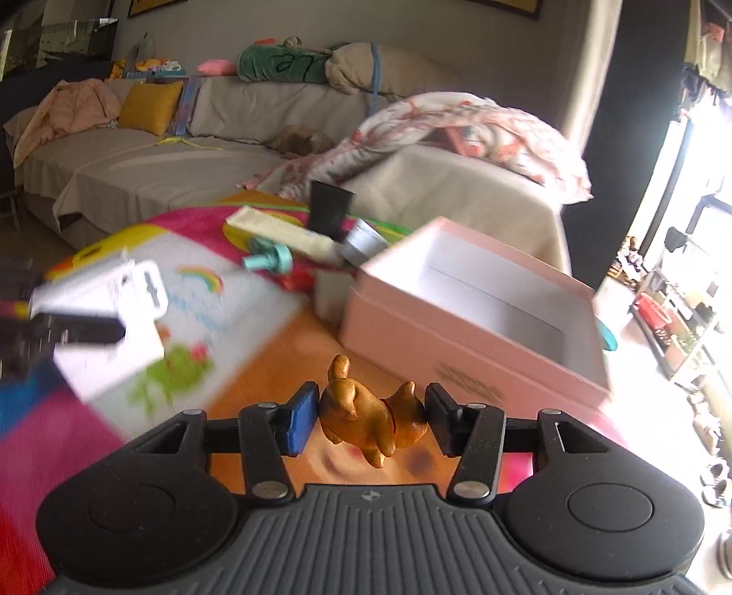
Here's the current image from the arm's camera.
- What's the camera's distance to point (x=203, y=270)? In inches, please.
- 11.7in.
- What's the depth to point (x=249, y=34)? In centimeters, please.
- 112.1cm.
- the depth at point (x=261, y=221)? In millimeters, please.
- 341mm.
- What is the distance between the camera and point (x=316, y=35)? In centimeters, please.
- 105.7cm.
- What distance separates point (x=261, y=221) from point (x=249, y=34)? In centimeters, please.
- 147.4cm.
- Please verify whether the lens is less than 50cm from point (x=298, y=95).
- No.
